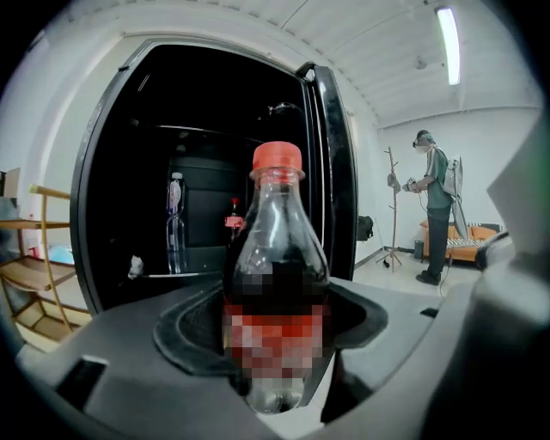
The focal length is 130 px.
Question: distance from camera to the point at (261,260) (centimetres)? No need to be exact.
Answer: Its depth is about 8 cm.

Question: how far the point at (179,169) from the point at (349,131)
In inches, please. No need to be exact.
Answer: That's roughly 18 in.

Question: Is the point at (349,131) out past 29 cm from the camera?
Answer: no

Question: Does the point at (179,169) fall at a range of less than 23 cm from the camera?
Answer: no

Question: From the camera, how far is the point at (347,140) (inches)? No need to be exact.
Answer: Close to 7 in.

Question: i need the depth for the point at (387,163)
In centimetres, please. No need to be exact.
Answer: I'd estimate 224 cm.

